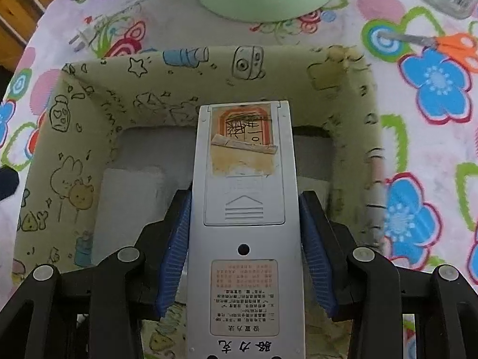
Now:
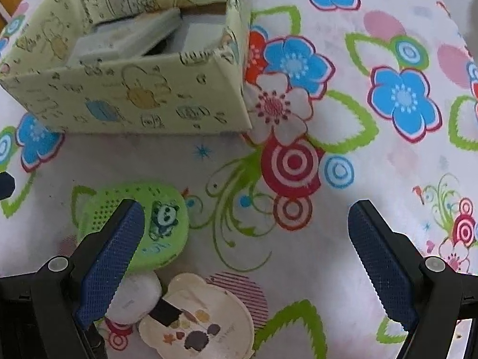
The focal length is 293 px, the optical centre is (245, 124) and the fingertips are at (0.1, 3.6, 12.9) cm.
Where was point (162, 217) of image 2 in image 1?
out of view
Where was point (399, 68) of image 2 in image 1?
out of view
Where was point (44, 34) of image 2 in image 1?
[56, 193]
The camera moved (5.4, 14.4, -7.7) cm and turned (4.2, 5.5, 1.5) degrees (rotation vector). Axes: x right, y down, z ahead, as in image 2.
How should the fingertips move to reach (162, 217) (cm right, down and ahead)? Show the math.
In image 1: out of view, so can't triangulate
Estimated depth ≈ 19.8 cm
Right of the camera ≈ -6.0 cm
Down from the camera ≈ 6.6 cm
Offset = (right, down, depth) − fingertips = (-6.0, 6.6, 19.8) − (0.1, 3.6, 12.9) = (-6.1, 3.0, 6.9) cm
If I closed now, would that point be between the fingertips? no
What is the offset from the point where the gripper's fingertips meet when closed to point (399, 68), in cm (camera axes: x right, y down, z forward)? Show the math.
In image 1: out of view, so can't triangulate
Estimated depth ≈ 26.8 cm
Right of the camera ≈ 15.9 cm
Down from the camera ≈ -5.8 cm
Offset = (right, down, depth) − fingertips = (15.9, -5.8, 26.8) − (0.1, 3.6, 12.9) = (15.8, -9.4, 13.9) cm
If I closed now, would that point be between the fingertips? no
